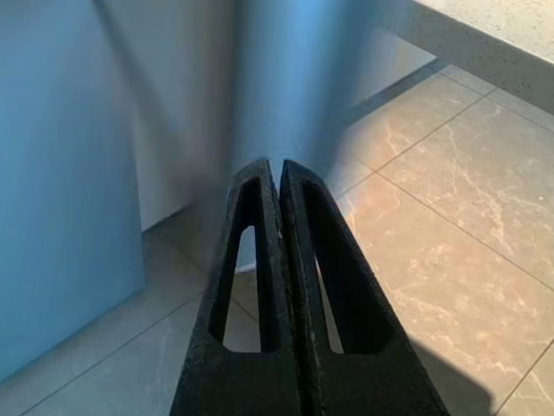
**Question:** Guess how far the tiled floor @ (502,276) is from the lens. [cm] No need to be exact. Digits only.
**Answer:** 145

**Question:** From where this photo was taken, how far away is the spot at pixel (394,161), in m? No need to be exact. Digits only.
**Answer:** 1.69

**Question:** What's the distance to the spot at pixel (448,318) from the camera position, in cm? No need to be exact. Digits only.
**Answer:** 135

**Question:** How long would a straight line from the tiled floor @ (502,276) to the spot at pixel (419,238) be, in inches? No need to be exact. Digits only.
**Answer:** 8

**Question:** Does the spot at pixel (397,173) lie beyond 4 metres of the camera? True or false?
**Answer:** False

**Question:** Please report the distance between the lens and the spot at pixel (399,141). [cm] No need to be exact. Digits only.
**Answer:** 176

